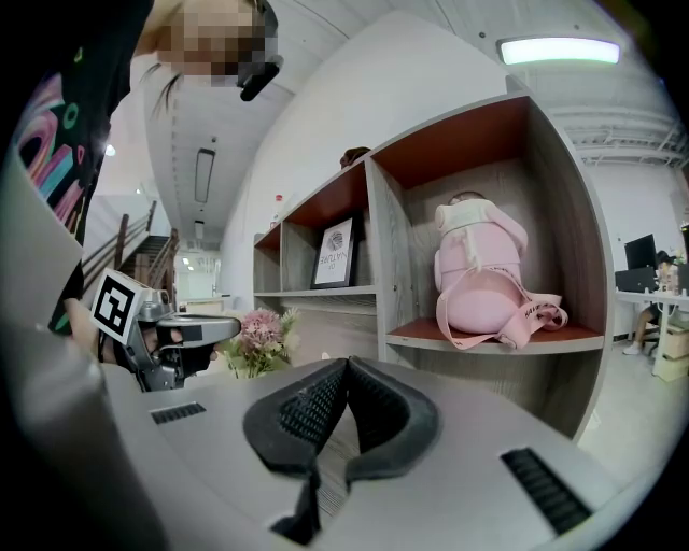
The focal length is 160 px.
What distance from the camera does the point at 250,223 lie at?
1.093 m

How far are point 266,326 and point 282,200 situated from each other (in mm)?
672

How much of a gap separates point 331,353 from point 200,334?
398 mm

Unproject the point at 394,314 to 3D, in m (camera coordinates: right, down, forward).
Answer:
(0.070, 0.061, 0.232)

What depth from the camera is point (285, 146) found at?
0.772 metres

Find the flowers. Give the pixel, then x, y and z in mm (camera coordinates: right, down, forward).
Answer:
(254, 335), at (-137, 91, 214)

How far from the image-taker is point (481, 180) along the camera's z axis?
0.220m

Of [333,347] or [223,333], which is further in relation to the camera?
[333,347]

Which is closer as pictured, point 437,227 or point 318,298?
point 437,227

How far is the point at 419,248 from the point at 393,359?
0.215m

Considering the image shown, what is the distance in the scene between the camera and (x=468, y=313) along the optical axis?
0.475 ft

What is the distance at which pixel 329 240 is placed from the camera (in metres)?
0.458

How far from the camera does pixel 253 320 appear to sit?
227 millimetres

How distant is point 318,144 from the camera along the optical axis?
1.769 ft

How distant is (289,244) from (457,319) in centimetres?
42.9

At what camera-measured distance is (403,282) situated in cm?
26.1

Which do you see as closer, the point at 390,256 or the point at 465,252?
the point at 465,252

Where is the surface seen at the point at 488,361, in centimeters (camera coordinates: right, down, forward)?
(24.3, 15.0, 20.7)
